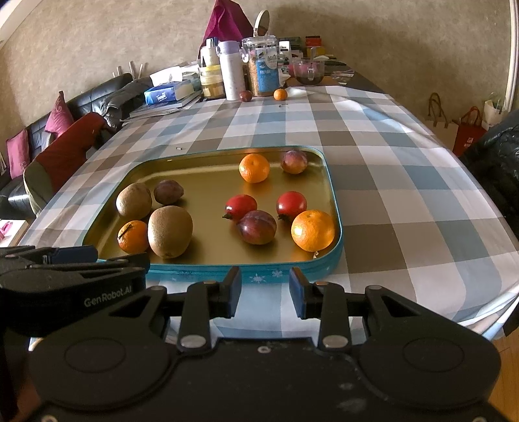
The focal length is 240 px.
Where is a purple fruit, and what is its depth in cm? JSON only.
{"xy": [256, 227], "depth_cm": 23.8}
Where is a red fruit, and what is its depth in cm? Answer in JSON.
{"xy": [238, 205], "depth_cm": 26.8}
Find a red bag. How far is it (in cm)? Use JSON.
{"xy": [464, 137], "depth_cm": 149.8}
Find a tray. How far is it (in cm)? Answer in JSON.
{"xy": [210, 178], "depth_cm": 35.7}
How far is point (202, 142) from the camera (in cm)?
46.8
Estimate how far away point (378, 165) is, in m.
0.345
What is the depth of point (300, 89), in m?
0.647
